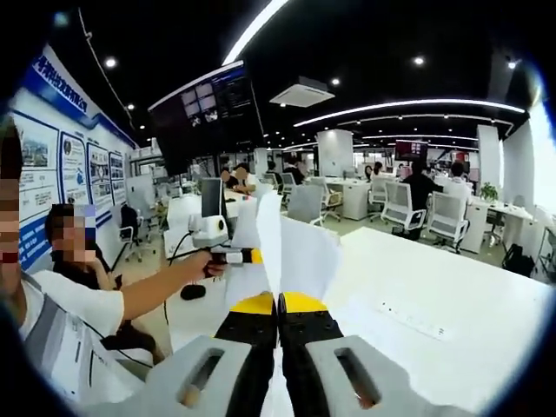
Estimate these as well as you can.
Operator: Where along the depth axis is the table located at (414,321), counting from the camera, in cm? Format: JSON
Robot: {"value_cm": 35.1}
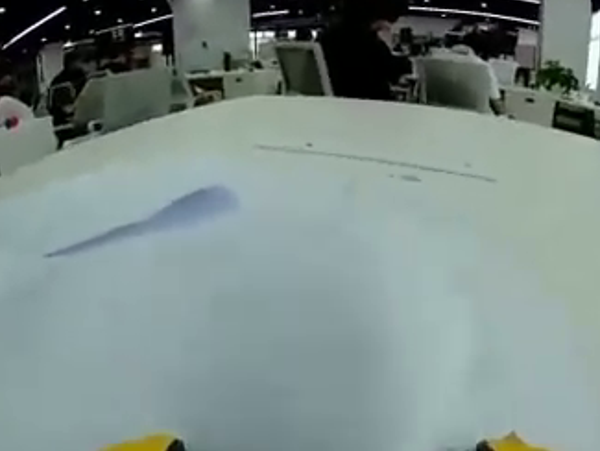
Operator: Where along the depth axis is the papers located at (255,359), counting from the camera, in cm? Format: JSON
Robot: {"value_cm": 15.3}
